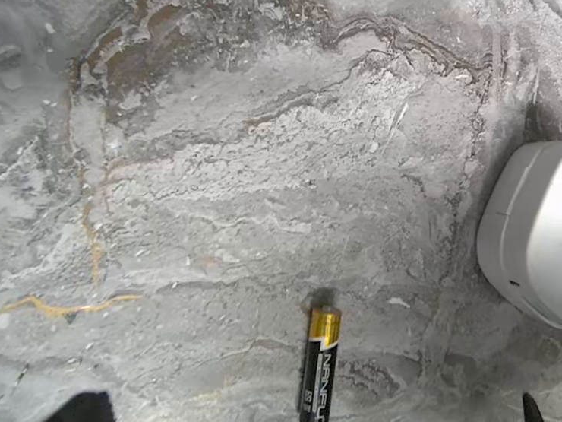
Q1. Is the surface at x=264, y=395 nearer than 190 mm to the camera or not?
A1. No

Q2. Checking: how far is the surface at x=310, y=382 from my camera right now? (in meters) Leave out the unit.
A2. 0.247

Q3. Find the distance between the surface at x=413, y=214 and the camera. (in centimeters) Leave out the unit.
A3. 27.2

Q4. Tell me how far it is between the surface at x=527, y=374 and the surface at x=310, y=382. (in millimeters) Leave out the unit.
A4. 160

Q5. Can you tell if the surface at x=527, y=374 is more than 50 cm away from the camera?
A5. No

